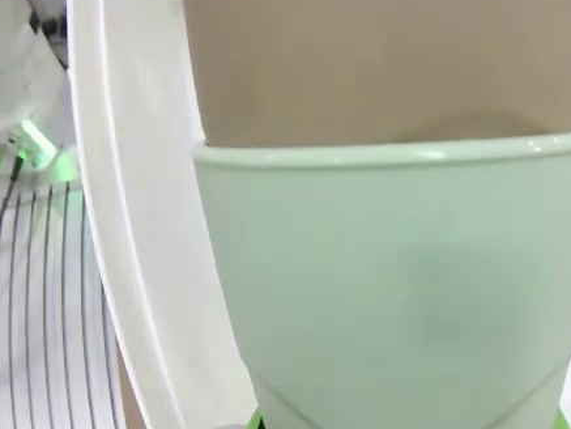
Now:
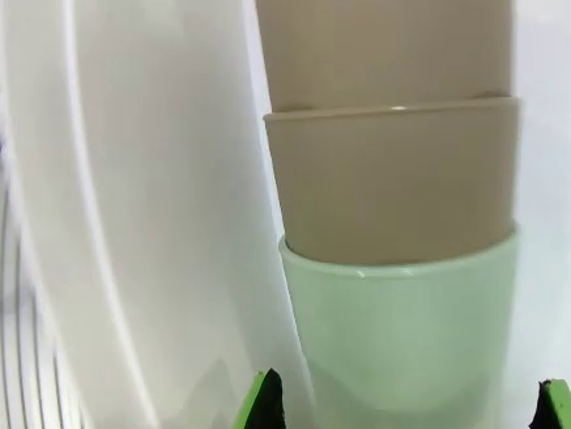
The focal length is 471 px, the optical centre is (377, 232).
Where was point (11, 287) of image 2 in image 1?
[4, 359]
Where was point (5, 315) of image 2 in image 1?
out of view
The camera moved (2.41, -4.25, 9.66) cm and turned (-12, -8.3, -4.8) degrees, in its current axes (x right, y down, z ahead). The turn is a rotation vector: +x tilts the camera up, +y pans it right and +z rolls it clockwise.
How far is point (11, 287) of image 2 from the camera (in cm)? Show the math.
In image 1: (4, 359)
Lens distortion: too large to triangulate
Estimated depth ~ 44.2 cm
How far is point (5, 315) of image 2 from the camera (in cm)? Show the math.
In image 1: out of view, so can't triangulate
Estimated depth ~ 43.4 cm
